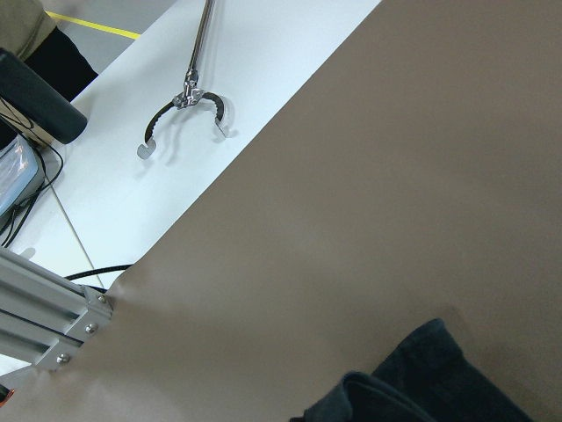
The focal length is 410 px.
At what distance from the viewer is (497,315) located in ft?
0.70

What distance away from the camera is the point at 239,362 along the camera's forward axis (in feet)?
0.90

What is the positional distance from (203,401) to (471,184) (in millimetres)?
226

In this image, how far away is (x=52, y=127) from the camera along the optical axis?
2.514ft

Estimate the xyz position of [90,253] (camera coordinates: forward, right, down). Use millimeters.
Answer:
(554, -261, 60)

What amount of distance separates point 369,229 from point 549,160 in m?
0.12

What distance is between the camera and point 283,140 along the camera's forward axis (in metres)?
0.38

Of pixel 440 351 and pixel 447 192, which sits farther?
pixel 447 192

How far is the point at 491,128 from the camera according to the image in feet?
0.90

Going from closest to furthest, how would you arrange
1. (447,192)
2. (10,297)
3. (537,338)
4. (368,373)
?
(537,338), (368,373), (447,192), (10,297)

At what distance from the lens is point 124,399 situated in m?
0.30

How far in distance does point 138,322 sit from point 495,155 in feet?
0.97

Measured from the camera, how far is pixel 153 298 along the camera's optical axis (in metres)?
0.34

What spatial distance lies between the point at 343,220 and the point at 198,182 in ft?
0.91

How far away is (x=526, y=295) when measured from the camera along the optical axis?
8.35 inches

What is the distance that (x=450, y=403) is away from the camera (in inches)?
7.97

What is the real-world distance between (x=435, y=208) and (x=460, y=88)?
107mm

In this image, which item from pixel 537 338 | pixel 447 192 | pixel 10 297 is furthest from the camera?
pixel 10 297

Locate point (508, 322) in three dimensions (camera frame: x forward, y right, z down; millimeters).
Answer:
(210, 117, 58)

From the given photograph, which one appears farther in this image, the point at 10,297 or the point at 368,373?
the point at 10,297

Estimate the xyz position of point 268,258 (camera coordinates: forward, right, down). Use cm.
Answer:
(31.0, -1.1, 3.8)

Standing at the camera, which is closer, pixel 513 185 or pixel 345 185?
pixel 513 185

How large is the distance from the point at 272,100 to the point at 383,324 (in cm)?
37.3
